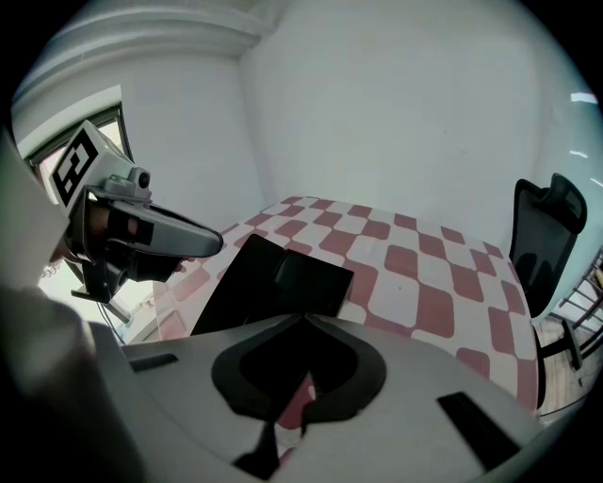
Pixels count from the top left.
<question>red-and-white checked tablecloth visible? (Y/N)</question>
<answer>Y.</answer>
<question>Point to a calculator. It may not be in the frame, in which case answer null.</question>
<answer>null</answer>
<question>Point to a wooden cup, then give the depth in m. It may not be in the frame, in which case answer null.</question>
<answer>null</answer>
